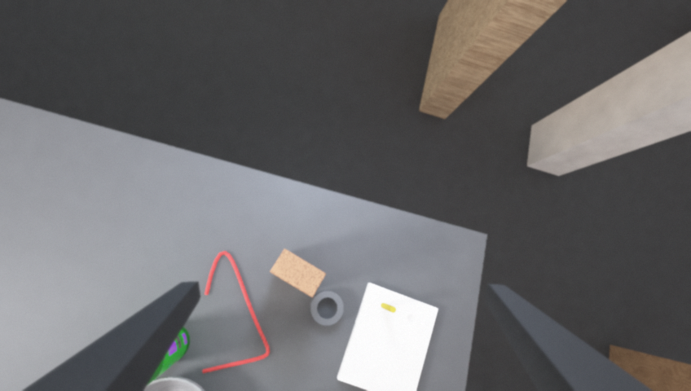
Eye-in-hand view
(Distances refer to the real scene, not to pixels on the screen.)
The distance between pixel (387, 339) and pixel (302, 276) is 21 cm.
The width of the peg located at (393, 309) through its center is 1 cm.
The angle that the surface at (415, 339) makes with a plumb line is 90°.
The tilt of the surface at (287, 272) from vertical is 90°.
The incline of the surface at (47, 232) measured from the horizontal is 0°.
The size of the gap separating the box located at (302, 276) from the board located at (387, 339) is 8 cm.
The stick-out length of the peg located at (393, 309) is 6 cm.
